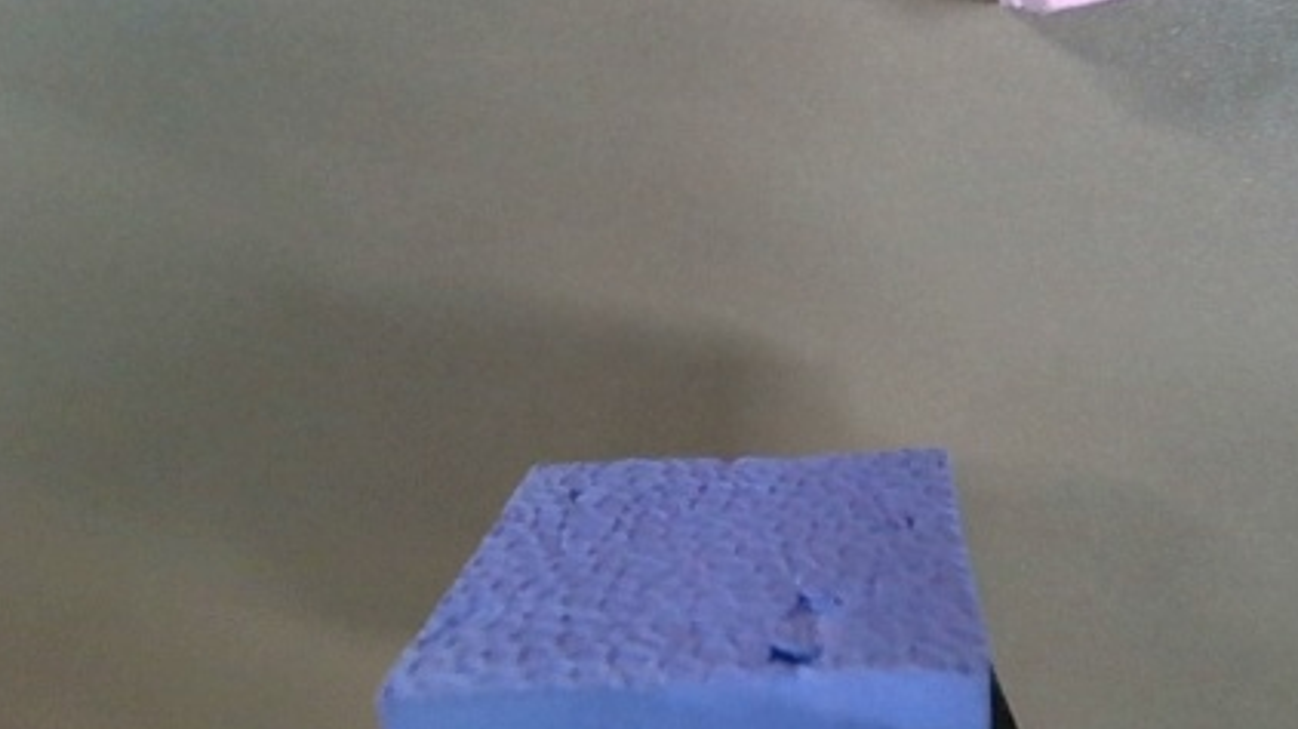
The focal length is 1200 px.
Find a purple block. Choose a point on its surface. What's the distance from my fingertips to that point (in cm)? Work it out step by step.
Where the fingertips would meet: at (728, 678), depth ≈ 16.4 cm
Purple block: at (687, 718), depth ≈ 11.2 cm
Ahead = object depth − fingertip depth = 11.2 − 16.4 = -5.2 cm
Right of the fingertips ≈ 0.0 cm
Down from the fingertips ≈ -1.5 cm
Total distance = √(ahead² + right² + down²) = √((-5.2)² + 0.0² + (-1.5)²) = 5.4 cm
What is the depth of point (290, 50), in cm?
21.0
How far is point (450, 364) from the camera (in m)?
0.220
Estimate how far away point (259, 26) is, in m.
0.209
